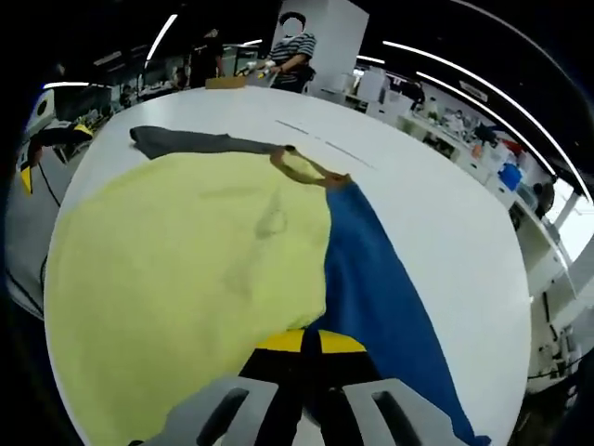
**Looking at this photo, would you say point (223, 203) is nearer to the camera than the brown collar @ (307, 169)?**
Yes.

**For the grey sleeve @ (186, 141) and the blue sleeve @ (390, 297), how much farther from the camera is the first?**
~14.5 centimetres.

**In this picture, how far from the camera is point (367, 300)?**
~14.9 centimetres.

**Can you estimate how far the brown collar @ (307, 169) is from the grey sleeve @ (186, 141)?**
~25.9 centimetres.

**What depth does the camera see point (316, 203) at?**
~21.6 centimetres.

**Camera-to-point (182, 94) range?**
~91.2 centimetres.

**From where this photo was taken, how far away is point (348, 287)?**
~15.2 centimetres.

